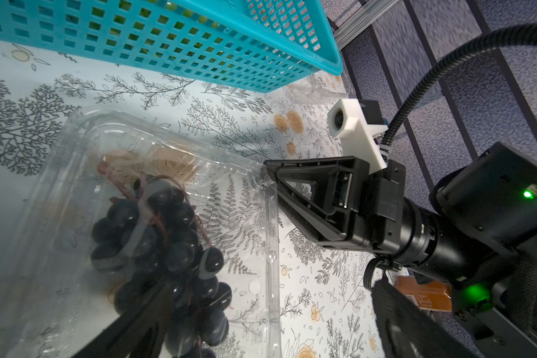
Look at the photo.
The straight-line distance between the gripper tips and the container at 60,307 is 0.124 meters.
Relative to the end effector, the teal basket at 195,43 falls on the left.
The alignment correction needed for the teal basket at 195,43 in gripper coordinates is 0.058 meters to the left and 0.099 meters up.
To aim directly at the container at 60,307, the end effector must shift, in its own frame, down.
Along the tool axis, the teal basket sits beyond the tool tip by 0.128 meters.
